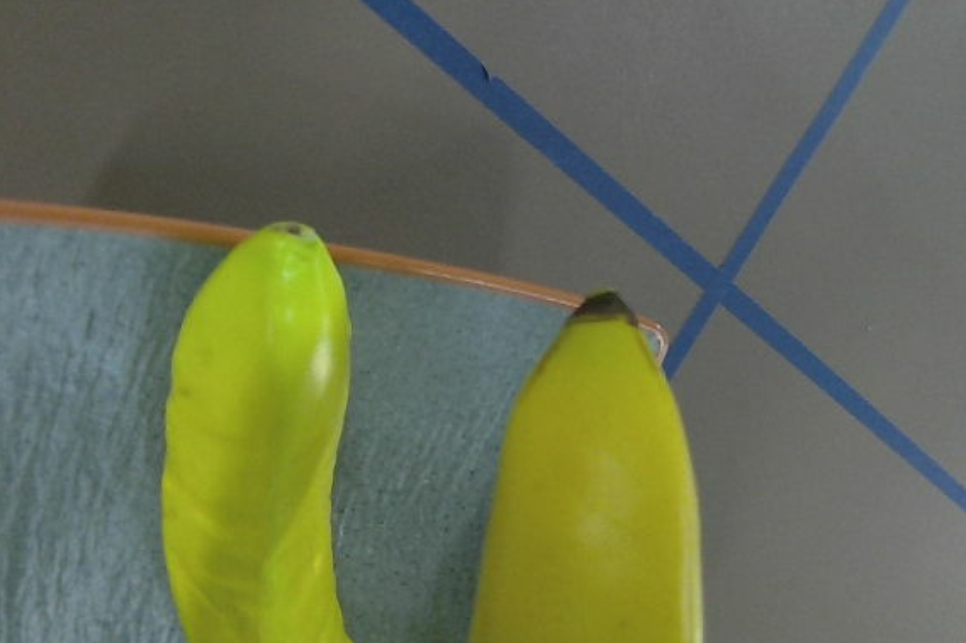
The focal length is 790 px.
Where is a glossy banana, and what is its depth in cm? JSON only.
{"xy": [258, 396], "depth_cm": 16.2}
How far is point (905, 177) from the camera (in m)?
0.362
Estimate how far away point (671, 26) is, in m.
0.284
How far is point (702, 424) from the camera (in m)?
0.342
